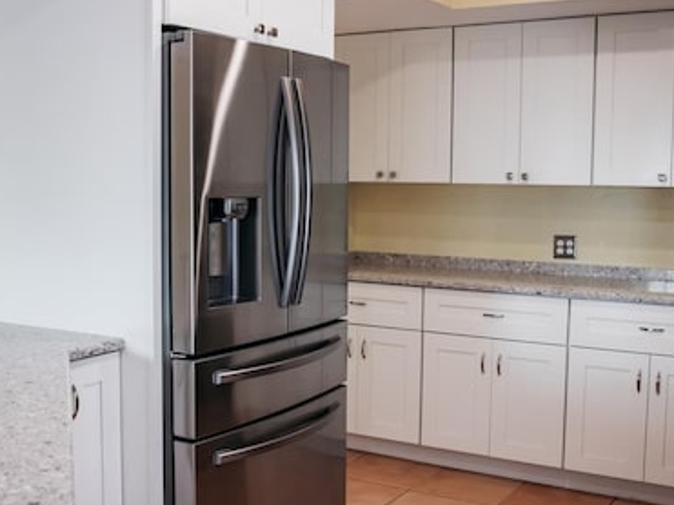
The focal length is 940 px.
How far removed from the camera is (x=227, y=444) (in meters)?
2.84

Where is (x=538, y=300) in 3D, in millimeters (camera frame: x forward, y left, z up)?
(4203, -890, -214)

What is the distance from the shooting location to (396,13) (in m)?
4.32

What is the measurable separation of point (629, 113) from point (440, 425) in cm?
167

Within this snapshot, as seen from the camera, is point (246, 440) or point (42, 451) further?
point (246, 440)

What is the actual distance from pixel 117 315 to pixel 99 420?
319 millimetres

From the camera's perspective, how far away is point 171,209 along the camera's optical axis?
107 inches

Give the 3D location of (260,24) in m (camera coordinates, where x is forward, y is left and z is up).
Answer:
(3.05, 0.25, 0.74)

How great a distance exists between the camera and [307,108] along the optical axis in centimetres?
314

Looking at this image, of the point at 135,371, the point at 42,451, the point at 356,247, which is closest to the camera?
the point at 42,451

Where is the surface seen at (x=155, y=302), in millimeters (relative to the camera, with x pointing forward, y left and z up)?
(2737, 533, -147)

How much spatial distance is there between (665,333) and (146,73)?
245 cm

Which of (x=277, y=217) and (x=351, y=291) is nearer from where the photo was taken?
(x=277, y=217)

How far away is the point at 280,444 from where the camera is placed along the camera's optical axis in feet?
10.0

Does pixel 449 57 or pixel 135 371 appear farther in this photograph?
pixel 449 57

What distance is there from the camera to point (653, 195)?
455 cm

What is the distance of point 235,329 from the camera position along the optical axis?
9.32ft

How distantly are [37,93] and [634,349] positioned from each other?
8.58 ft

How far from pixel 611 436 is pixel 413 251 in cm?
154

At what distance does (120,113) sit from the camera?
276 centimetres

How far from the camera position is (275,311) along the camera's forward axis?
3.00 m

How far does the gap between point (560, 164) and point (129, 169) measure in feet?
7.86

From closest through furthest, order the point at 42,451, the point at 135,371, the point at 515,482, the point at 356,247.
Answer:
the point at 42,451 < the point at 135,371 < the point at 515,482 < the point at 356,247
